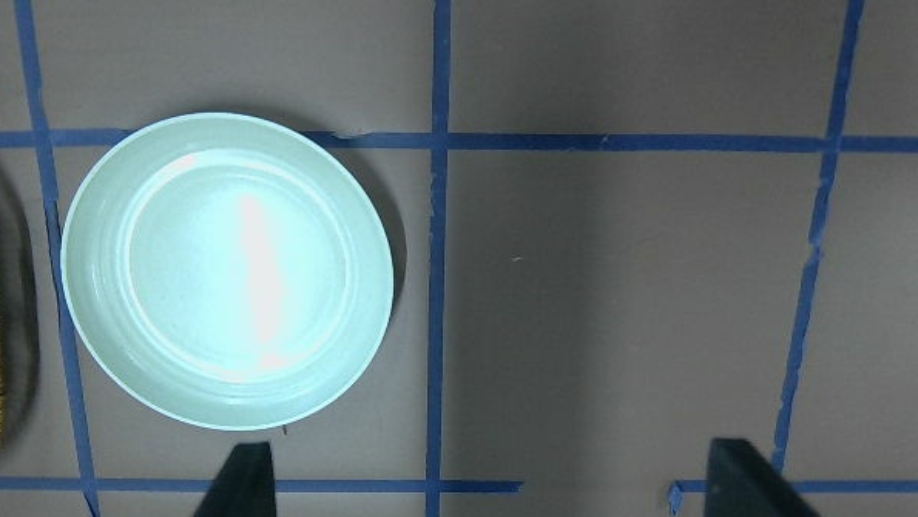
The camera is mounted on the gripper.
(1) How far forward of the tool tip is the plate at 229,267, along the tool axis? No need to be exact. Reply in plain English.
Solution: The approach depth from the fingertips to the plate at 229,267 is about 0.29 m.
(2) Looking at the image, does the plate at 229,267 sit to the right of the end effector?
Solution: no
